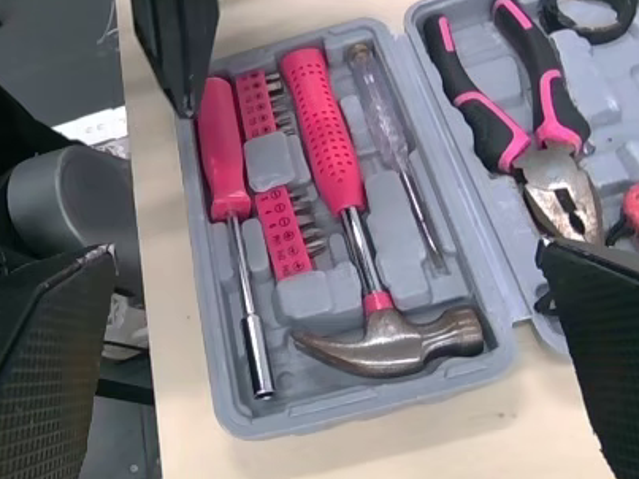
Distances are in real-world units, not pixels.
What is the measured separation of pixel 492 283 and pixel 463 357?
3.2cm

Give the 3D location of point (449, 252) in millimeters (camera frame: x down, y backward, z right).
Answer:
(5, -267, 54)

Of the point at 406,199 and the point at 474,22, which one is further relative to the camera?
the point at 474,22

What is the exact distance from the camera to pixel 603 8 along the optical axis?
0.32 m

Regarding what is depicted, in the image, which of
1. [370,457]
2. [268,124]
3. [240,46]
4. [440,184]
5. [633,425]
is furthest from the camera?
[240,46]

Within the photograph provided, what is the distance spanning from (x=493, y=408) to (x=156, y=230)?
0.17 meters

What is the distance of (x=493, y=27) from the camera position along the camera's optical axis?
0.33m

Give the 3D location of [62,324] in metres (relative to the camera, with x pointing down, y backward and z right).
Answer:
(0.011, -0.077, -0.033)

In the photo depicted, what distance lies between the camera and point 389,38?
0.32m

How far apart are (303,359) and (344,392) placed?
0.02m

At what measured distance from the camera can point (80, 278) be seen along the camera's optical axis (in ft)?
0.28

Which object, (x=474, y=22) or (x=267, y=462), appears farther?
(x=474, y=22)

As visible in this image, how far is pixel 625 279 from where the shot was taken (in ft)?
0.26

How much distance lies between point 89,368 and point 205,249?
0.649 feet

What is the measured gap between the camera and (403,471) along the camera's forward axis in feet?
0.80

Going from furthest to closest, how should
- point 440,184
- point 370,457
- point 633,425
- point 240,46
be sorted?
point 240,46 → point 440,184 → point 370,457 → point 633,425

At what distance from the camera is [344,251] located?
0.913ft

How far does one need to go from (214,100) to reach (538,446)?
8.40 inches

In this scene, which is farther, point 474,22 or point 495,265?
point 474,22

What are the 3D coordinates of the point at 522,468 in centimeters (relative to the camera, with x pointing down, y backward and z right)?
(8.3, -23.8, 7.3)

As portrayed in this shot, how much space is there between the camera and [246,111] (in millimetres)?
318

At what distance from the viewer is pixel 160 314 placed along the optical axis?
28.6 cm

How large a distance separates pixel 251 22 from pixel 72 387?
1.065 feet
